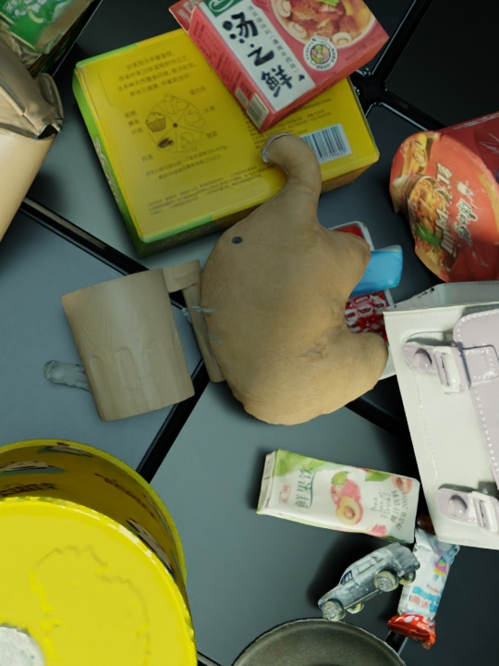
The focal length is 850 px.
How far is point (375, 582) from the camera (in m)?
0.657
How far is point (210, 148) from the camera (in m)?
0.666
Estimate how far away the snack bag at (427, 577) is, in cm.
70.0
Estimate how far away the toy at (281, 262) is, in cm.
65.5
